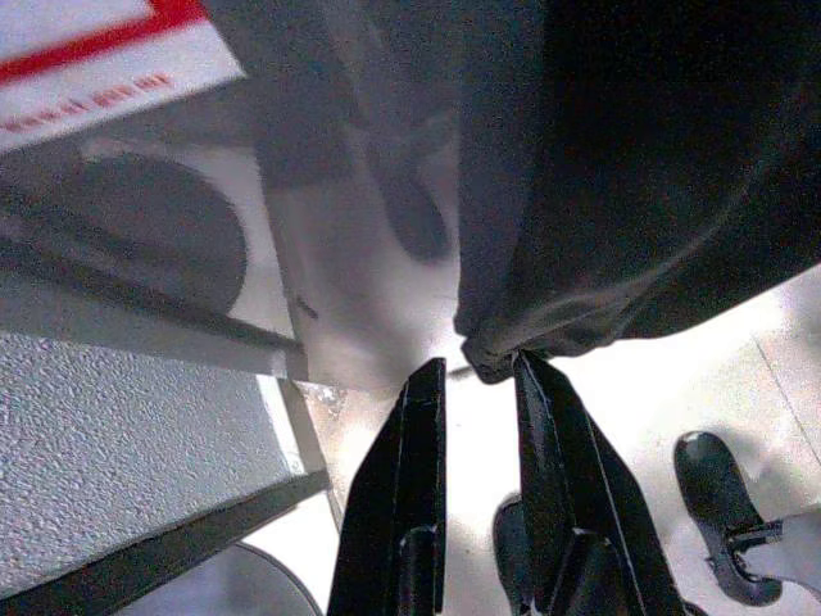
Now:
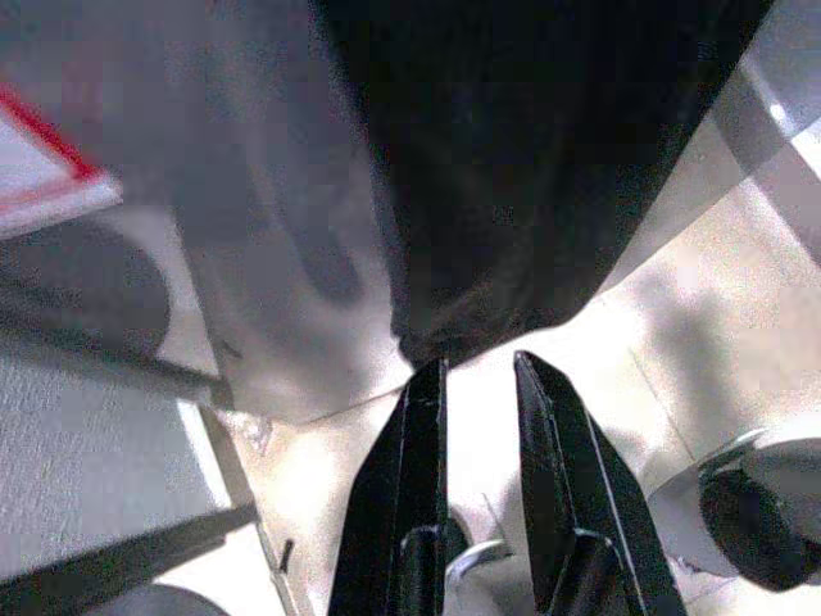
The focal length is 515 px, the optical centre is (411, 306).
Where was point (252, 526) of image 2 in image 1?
[323, 493]
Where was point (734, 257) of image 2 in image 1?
out of view
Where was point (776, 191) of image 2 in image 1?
out of view
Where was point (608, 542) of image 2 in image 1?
on the gripper
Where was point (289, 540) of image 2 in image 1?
hidden
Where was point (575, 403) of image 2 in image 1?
on the gripper
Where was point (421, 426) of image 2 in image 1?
on the gripper
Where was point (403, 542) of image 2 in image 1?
on the gripper
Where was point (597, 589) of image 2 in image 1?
on the gripper
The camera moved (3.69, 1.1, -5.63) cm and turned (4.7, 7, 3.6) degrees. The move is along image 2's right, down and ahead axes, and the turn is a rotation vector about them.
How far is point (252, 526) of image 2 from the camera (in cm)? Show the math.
In image 1: (323, 493)
Lens distortion: small
With the camera's turn undone = (323, 493) rotated by (-4.7, -7, -3.6) degrees = (266, 556)
Disparity in y = 556 − 526 = 30 px
Pixels from centre = 556 − 306 = 250 px
Depth = (focal length × move down − pixels from centre × move ahead) ÷ disparity = (515 × 1.1 − 250 × (-5.63)) ÷ 30 = (566.5 − (-1407.5)) ÷ 30 = 1974 ÷ 30 = 65.8 cm
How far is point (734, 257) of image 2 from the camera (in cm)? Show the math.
In image 1: out of view, so can't triangulate
Depth ≈ 74.0 cm
